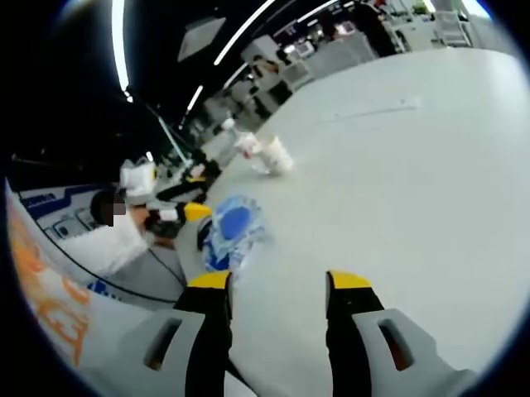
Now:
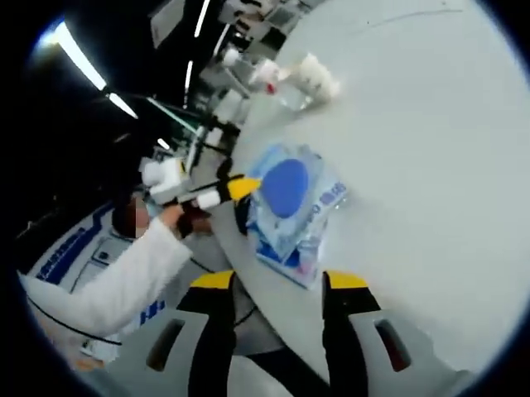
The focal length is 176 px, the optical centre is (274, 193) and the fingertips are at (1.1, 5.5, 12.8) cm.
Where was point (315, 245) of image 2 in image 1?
[240, 257]
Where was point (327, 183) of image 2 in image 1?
[256, 224]
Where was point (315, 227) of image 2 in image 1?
[242, 246]
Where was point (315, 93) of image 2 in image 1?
[274, 167]
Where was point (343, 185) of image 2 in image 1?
[263, 227]
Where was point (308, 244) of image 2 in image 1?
[236, 256]
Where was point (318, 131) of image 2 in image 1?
[267, 193]
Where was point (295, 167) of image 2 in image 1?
[244, 212]
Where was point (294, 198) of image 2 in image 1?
[237, 230]
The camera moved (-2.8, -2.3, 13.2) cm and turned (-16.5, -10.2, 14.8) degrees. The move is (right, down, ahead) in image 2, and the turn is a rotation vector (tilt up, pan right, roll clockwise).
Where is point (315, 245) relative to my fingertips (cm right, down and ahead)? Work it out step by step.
Same point in image 1: (240, 257)
Lens distortion: too large to triangulate
Depth ≈ 16.8 cm
Right of the camera ≈ 4.1 cm
Down from the camera ≈ 5.2 cm
From the fingertips = (right, down, depth) − fingertips = (4.1, 5.2, 16.8) − (1.1, 5.5, 12.8) = (3.0, -0.3, 4.0) cm
Would closing now pinch that exact spot? no
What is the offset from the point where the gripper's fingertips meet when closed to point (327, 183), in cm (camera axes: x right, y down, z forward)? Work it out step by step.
Same point in image 1: (256, 224)
Lens distortion: small
With the camera's turn undone = (256, 224) rotated by (16.5, 10.2, -14.8) degrees = (289, 173)
Disparity in x = 289 − 327 = -38 px
Pixels from centre = 289 − 274 = 15 px
Depth = (focal length × move right − pixels from centre × move ahead) / disparity = (176 × (-2.8) − 15 × 13.2) / (-38) = (-492.8 − 198) / (-38) = -690.8 / (-38) = 18.2 cm
Right of the camera ≈ 5.7 cm
Down from the camera ≈ -1.1 cm
From the fingertips = (right, down, depth) − fingertips = (5.7, -1.1, 18.2) − (1.1, 5.5, 12.8) = (4.6, -6.6, 5.4) cm
Would closing now pinch that exact spot? no
